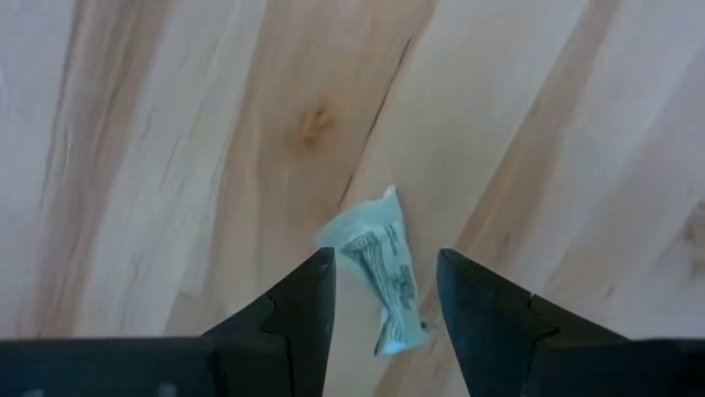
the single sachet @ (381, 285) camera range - 12.9 cm
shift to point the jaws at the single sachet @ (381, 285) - Left: 0.1 cm; down: 1.7 cm
